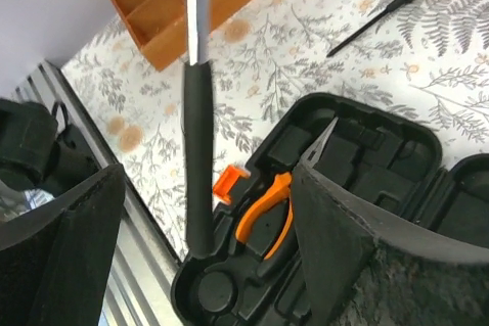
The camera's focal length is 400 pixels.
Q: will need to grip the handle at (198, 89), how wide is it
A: 1.4 centimetres
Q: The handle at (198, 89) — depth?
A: 18.7 centimetres
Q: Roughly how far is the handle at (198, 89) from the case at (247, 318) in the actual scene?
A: 23.4 centimetres
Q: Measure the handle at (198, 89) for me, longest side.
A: 10.0 centimetres
